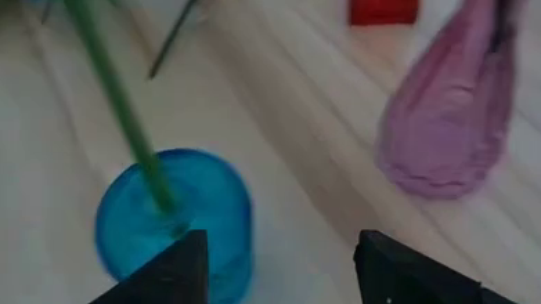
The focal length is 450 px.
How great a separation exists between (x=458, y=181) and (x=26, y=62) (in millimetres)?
336

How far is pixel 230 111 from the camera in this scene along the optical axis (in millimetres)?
315

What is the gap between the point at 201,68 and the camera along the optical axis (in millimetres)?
340

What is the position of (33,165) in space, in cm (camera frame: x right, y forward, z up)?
(-16.6, 30.5, -0.9)

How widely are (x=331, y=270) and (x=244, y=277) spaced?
0.054 meters

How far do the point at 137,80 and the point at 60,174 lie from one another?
0.300 ft

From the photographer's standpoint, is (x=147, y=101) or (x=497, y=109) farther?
(x=147, y=101)

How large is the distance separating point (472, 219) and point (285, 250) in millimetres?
107

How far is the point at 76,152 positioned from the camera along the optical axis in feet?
1.008

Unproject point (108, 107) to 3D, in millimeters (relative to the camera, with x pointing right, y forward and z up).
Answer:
(-120, 327, 33)

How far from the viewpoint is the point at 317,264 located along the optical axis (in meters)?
0.250

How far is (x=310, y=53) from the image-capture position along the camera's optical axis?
1.110 ft

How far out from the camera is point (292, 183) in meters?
0.280

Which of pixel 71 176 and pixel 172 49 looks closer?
pixel 71 176

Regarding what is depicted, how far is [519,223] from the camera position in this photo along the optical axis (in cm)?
25.4

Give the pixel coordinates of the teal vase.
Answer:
(175,227)

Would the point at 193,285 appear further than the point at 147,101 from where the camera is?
No

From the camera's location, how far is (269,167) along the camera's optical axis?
28.7 centimetres
